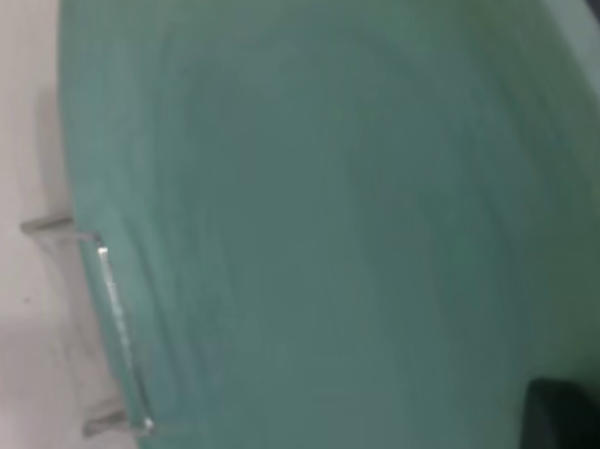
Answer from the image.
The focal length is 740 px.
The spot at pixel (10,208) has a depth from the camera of 302 mm.
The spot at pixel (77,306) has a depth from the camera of 308 mm.
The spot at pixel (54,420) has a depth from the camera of 299 mm.
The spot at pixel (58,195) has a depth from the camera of 311 mm.
